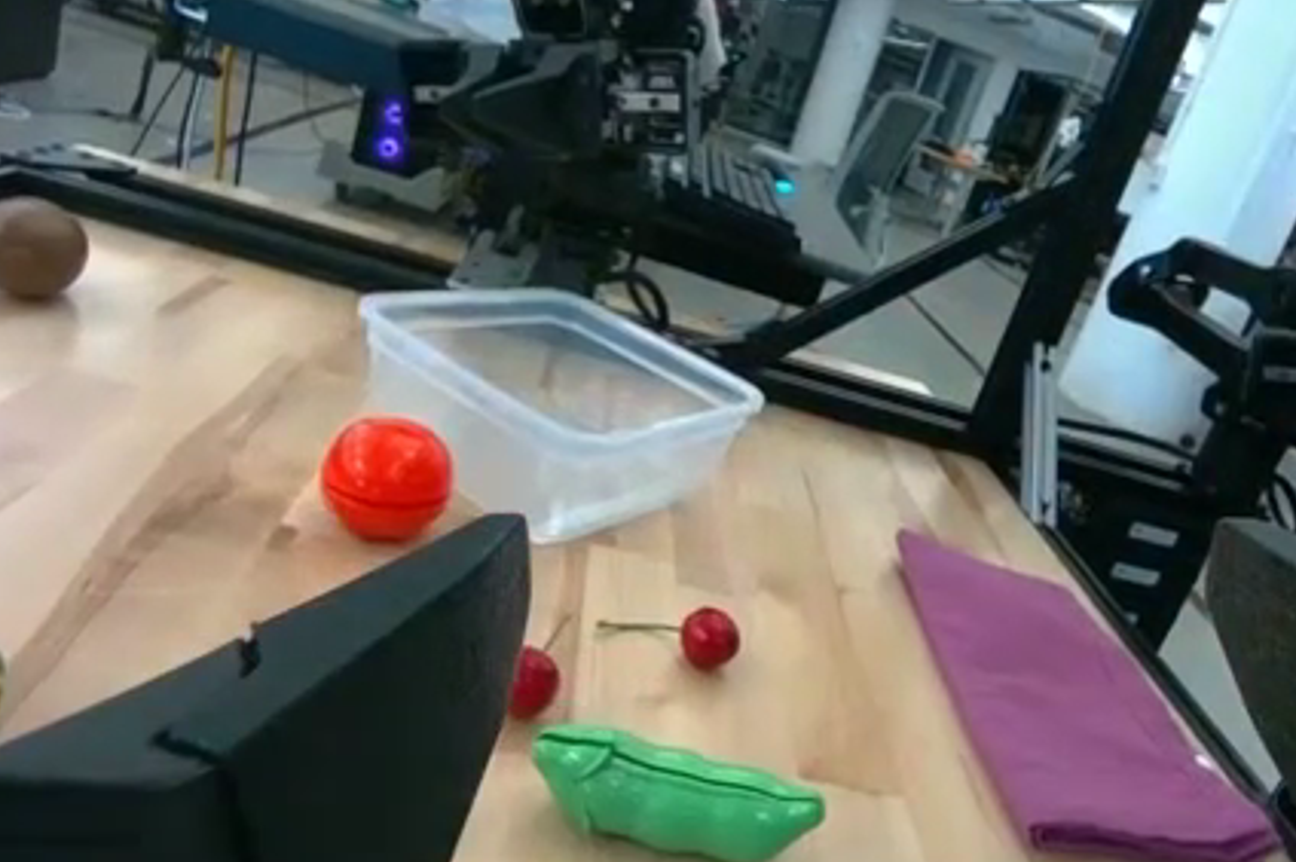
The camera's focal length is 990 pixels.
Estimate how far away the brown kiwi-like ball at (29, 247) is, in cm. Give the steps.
True size ≈ 5.1 cm
Edge pixels: (29, 200), (29, 298)
Apparent size = 298 − 200 = 98 px
Depth = focal length × true size ÷ apparent size = 990 × 5.1 ÷ 98 = 51.5 cm
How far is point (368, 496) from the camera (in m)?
0.409
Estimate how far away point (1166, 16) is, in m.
0.707
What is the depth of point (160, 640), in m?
0.328
